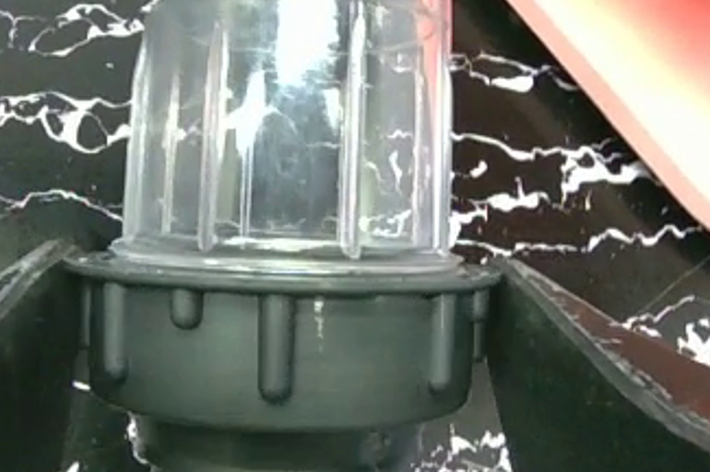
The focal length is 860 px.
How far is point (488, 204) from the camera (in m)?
0.412
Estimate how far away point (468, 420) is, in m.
0.356
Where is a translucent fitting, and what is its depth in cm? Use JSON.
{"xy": [291, 77], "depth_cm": 12.1}
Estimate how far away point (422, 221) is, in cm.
12.5
